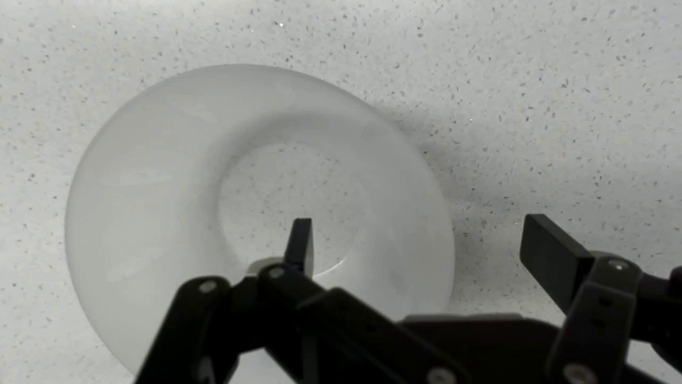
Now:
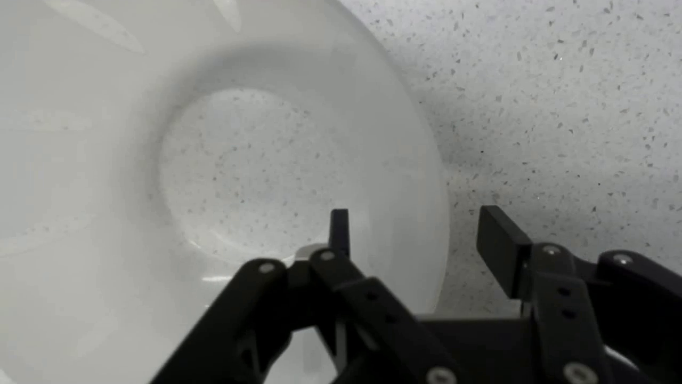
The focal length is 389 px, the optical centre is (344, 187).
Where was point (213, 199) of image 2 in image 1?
[261, 228]
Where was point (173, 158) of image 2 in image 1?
[229, 196]
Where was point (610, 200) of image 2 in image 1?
[570, 224]
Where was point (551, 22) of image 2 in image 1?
[523, 94]
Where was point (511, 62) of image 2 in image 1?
[494, 123]
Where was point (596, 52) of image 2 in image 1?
[557, 115]
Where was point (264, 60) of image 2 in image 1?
[305, 121]
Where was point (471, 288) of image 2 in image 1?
[466, 293]
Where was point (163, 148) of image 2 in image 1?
[221, 189]
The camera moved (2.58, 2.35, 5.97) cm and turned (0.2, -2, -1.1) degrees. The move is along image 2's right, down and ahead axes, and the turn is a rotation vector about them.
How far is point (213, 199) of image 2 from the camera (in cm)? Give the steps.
Match in image 1: (261, 228)
Lens distortion: small
With the camera's turn undone = (261, 228) rotated by (-0.2, 2, 1.1) degrees = (274, 228)
Parallax in x = 274 - 213 = 61 px
Pixels from centre = 274 - 344 = -70 px
Depth = (focal length × move right - pixels from centre × move ahead) / parallax = (389 × 2.58 - (-70) × 5.97) / 61 = (1003.62 - (-417.9)) / 61 = 1421.52 / 61 = 23.3 cm
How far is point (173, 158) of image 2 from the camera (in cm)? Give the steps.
Match in image 1: (229, 196)
Lens distortion: small
With the camera's turn undone = (229, 196) rotated by (-0.2, 2, 1.1) degrees = (243, 195)
Parallax in x = 243 - 173 = 70 px
Pixels from centre = 243 - 344 = -101 px
Depth = (focal length × move right - pixels from centre × move ahead) / parallax = (389 × 2.58 - (-101) × 5.97) / 70 = (1003.62 - (-602.97)) / 70 = 1606.59 / 70 = 23.0 cm
